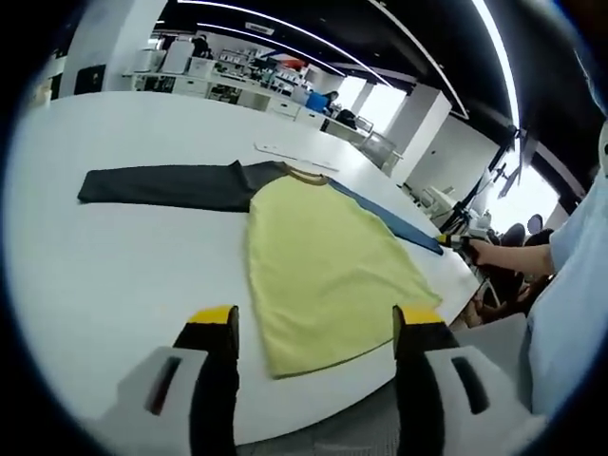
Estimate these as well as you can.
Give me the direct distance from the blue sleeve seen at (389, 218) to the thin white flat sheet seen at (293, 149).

Looks like 14.8 inches.

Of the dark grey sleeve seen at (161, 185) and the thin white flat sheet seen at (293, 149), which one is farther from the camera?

It's the thin white flat sheet.

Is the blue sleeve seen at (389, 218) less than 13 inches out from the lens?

Nope

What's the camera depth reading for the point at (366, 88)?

Depth: 209.6 inches.

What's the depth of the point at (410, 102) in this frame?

Approximately 142.4 inches.

